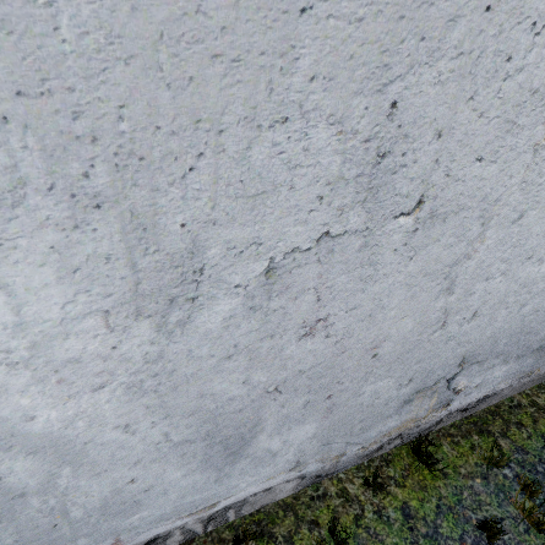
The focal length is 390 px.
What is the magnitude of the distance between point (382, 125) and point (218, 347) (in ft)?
4.83

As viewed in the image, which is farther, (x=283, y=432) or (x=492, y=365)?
(x=492, y=365)

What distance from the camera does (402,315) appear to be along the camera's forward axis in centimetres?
303

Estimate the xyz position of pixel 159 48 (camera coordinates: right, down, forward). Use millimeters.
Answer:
(-367, -729, 1187)

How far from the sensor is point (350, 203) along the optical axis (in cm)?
204

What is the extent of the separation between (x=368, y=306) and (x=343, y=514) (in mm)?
2851

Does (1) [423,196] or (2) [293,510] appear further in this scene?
(2) [293,510]

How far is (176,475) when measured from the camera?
10.2ft

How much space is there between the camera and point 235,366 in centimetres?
252

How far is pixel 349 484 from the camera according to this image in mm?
4663

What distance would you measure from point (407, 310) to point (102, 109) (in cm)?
250

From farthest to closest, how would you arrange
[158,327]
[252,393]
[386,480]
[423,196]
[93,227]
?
[386,480], [252,393], [423,196], [158,327], [93,227]

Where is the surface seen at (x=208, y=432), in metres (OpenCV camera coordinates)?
(-0.47, 1.14, 2.90)

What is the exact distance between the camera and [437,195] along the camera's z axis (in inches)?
90.8

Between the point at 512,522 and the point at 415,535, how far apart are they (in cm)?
108

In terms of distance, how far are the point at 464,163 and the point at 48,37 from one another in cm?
209

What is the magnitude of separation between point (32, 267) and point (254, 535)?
3747 mm

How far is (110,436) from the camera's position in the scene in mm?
2412

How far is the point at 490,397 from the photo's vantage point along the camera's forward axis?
5.39m

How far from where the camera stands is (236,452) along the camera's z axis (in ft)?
10.8

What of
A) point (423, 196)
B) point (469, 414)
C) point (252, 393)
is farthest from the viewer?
point (469, 414)

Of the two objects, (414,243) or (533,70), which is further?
(414,243)

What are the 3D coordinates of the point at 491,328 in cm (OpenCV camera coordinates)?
(203, 50, 394)
